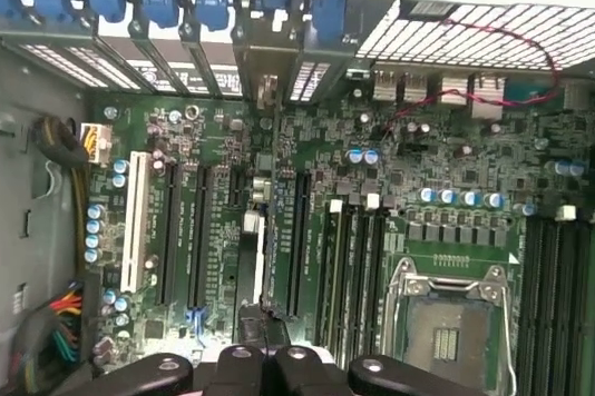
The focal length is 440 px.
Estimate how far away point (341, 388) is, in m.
0.091
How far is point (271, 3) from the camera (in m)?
0.159
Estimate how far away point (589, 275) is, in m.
0.265
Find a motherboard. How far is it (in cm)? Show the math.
Location: (391, 231)
Edges: (88, 229), (587, 257)
Size in the image = √((587 − 88)² + (257 − 229)²) = 500 px
True size ≈ 30.7 cm
Depth = focal length × true size ÷ size in the image = 440 × 30.7 ÷ 500 = 27.0 cm
